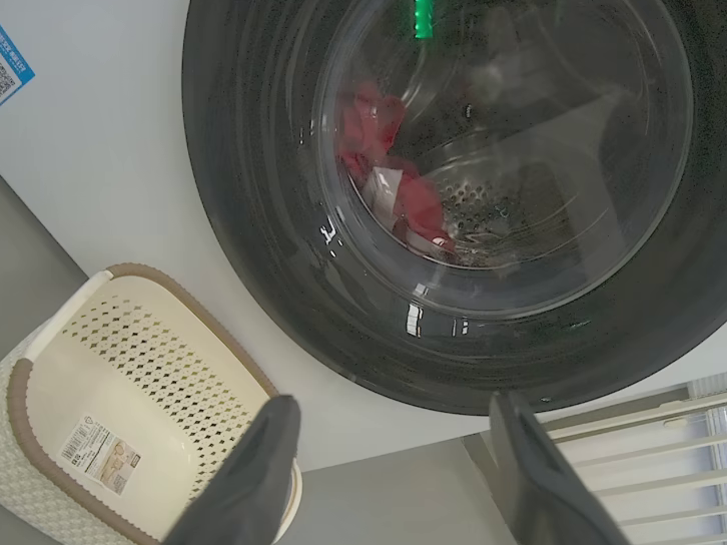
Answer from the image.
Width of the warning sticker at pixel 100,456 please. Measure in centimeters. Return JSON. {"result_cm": 4.6}
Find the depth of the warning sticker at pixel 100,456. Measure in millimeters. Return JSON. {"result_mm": 494}
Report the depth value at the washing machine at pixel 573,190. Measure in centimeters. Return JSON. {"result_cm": 45.4}
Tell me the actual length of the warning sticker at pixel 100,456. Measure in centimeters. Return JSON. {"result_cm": 7.3}
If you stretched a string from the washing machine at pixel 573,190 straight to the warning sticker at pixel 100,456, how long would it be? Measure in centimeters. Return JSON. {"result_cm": 53.2}
